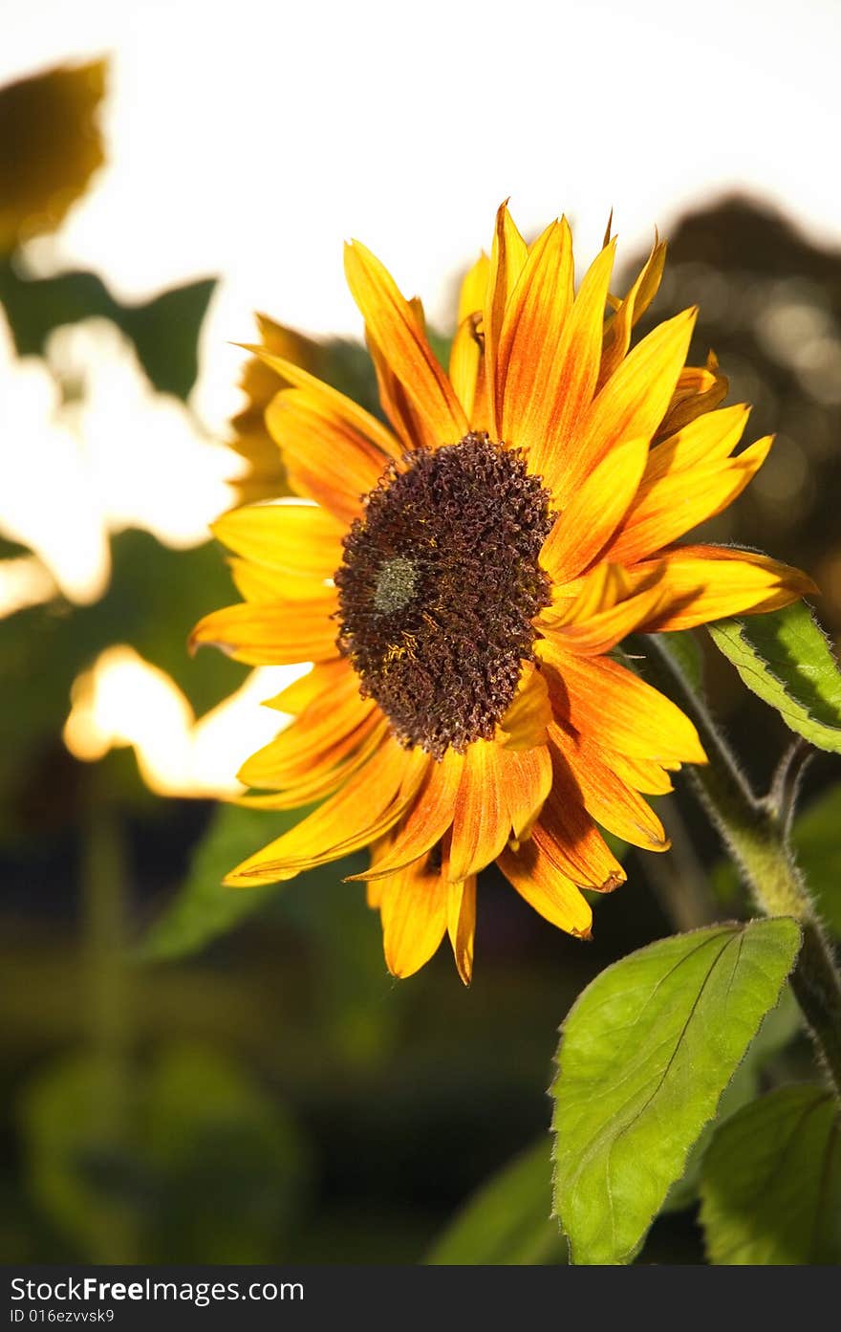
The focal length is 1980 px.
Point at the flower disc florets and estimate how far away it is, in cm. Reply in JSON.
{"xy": [444, 590], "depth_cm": 41.8}
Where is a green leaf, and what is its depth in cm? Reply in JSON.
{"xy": [654, 1074], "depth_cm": 36.7}
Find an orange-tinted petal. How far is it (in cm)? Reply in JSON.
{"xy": [571, 377], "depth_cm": 39.1}
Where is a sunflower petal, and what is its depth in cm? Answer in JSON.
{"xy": [535, 341], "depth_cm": 39.9}
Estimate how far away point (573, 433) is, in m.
0.396
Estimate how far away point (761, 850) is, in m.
0.394
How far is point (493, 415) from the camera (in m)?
0.417
